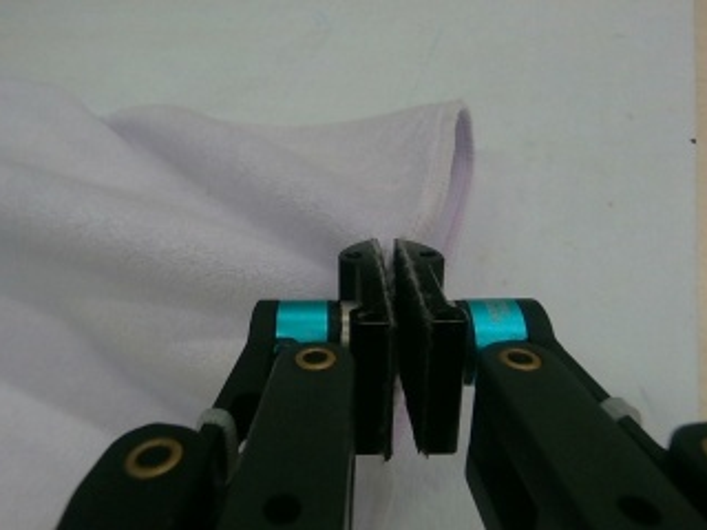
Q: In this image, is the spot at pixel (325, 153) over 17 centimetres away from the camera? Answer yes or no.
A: yes
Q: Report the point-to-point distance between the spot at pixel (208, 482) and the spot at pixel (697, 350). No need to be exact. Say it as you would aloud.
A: fifteen centimetres
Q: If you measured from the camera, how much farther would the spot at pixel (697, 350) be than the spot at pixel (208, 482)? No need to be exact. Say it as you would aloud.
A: nine centimetres
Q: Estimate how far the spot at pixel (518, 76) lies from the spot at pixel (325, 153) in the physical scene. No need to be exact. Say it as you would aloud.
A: eleven centimetres
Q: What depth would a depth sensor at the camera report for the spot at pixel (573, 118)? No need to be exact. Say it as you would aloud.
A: twenty-two centimetres
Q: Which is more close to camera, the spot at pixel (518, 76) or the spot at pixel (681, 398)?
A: the spot at pixel (681, 398)
